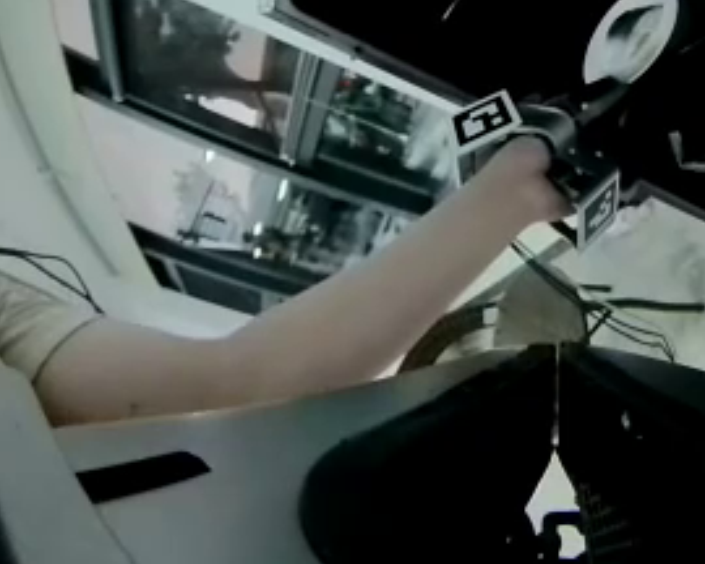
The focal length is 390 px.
[INFO] depth at the spot at pixel x=377, y=278: 265 millimeters
[INFO] distance camera to the spot at pixel x=283, y=95: 1434 millimeters
[INFO] the spot at pixel x=557, y=325 depth (from camera): 753 millimeters
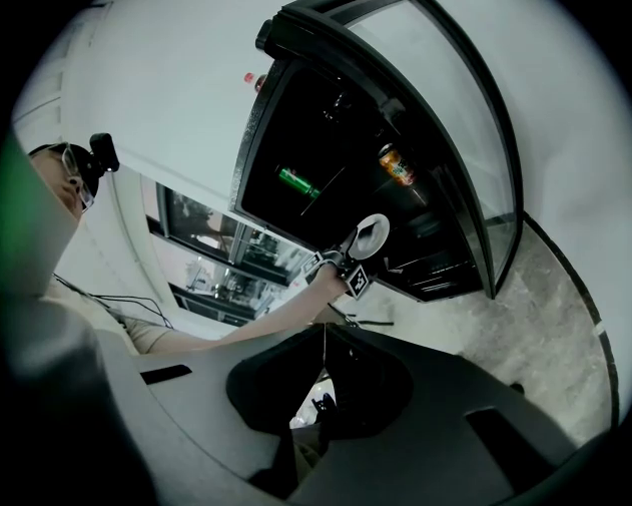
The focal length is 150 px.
[INFO] depth at the green bottle near x=296, y=182: 392 millimeters
[INFO] distance camera to the spot at pixel x=254, y=309: 2717 millimeters
[INFO] the spot at pixel x=295, y=262 depth (from camera): 1652 millimeters
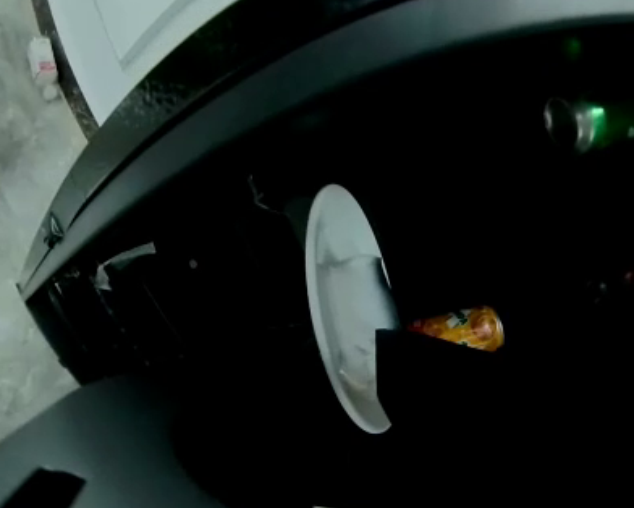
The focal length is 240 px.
[INFO] depth at the orange can near x=456, y=327: 242 millimeters
[INFO] distance camera to the spot at pixel x=324, y=70: 39 millimeters
[INFO] the spot at pixel x=400, y=8 depth (from camera): 29 millimeters
